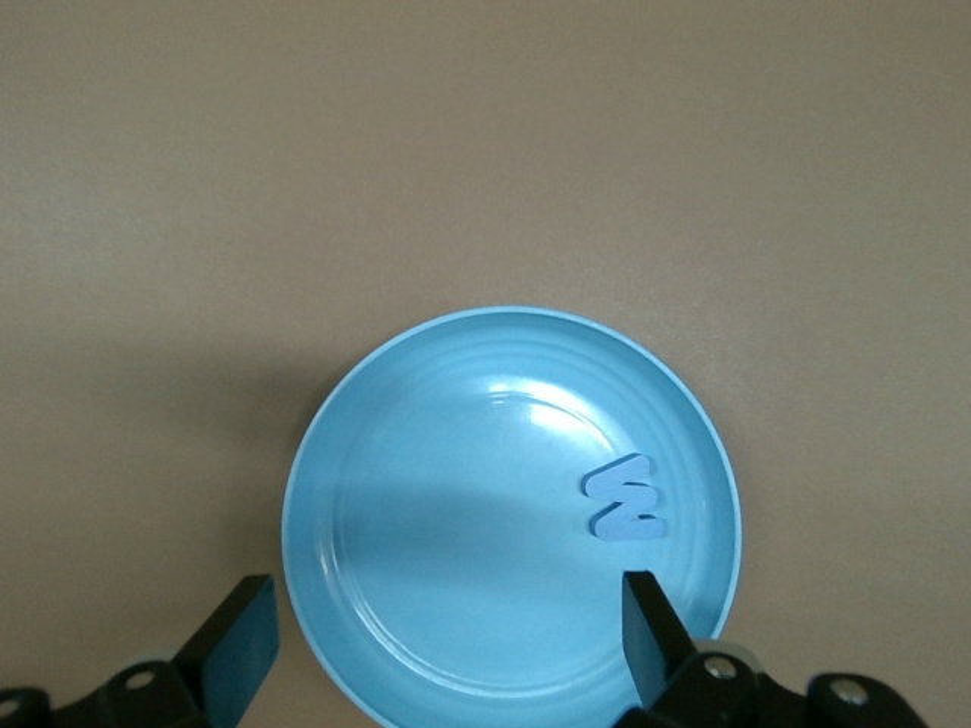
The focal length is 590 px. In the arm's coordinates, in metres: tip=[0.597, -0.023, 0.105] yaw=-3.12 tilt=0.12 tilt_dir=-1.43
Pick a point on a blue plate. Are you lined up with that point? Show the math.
Blue plate: pixel (455, 486)
Going straight down, the gripper lands at: (466, 498)
Gap right in the image ≈ -0.005 m
Gap up in the image ≈ 0.006 m
Image right, in the arm's axes = (cos(yaw), sin(yaw)) = (cos(-3.12), sin(-3.12)) = (-1.000, -0.022)
Image up, in the arm's axes = (-sin(yaw), cos(yaw)) = (0.022, -1.000)
Move = gap right × image right + gap up × image up = -0.005 × (-1.000, -0.022) + 0.006 × (0.022, -1.000) = (0.005, -0.006) m
New position = tip + move = (0.597, -0.023) + (0.005, -0.006) = (0.602, -0.029) m
Length of the move = √(0.005² + (-0.006)²) = 0.008 m
Lined up (within 0.02 m)? 0.008 < 0.02, so yes
